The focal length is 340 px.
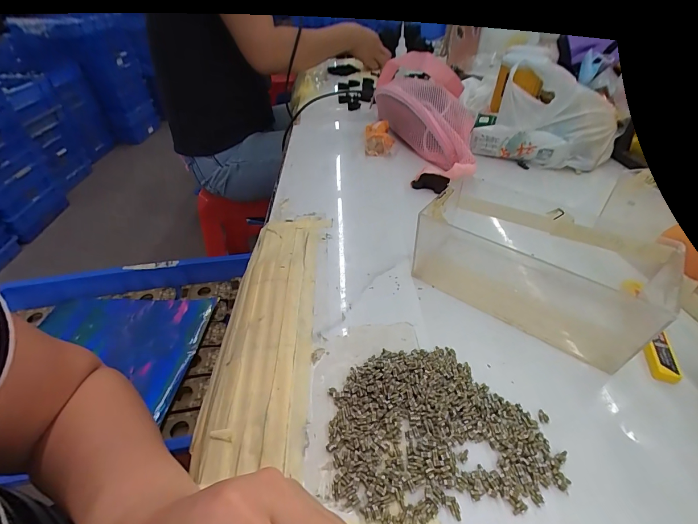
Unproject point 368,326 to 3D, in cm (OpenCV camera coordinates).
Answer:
(1.7, 5.4, 28.6)

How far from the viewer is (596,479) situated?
0.200 m

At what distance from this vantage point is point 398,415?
225 mm

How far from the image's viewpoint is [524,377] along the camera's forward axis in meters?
0.249

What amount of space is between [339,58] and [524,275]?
0.872 meters

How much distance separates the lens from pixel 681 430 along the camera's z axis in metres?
0.224

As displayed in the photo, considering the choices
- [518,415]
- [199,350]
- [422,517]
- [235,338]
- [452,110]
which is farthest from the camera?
[199,350]

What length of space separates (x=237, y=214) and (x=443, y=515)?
38.17 inches

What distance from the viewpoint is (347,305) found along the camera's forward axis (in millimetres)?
302

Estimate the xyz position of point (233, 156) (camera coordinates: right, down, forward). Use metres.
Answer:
(-0.286, -0.262, 0.841)

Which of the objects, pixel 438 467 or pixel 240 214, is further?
pixel 240 214

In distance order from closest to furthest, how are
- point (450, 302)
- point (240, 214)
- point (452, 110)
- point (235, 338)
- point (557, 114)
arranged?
point (235, 338) → point (450, 302) → point (557, 114) → point (452, 110) → point (240, 214)

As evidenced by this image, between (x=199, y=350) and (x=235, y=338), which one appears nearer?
(x=235, y=338)

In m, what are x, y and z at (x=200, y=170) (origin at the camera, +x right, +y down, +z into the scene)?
(-0.390, -0.241, 0.888)

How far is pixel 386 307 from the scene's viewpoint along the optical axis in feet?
0.985

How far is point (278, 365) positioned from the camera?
250 millimetres

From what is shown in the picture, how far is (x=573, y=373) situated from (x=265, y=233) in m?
0.314

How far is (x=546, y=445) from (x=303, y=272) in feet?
0.750

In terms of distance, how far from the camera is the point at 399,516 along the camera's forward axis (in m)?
0.186

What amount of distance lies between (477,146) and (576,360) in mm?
358

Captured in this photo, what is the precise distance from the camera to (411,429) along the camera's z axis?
0.717 feet

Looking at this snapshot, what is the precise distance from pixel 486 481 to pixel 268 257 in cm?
25.5

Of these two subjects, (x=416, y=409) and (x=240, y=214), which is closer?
(x=416, y=409)
